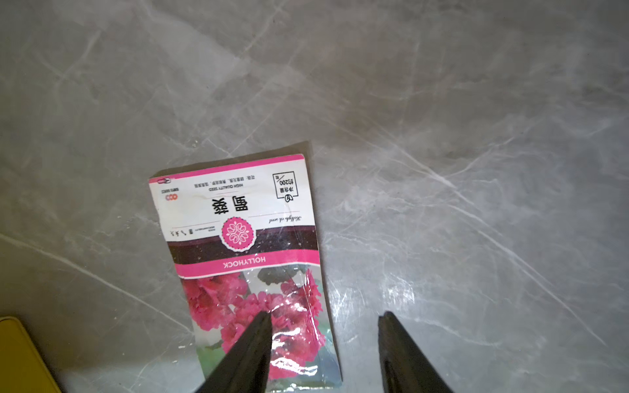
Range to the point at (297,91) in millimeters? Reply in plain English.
Estimated at 130 mm.
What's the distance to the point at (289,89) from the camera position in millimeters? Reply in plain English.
It's 130 mm away.
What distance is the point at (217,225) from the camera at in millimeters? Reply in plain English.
153 mm.
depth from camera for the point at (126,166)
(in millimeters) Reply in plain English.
Maybe 152 mm.
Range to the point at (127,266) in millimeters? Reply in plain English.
Estimated at 171 mm.
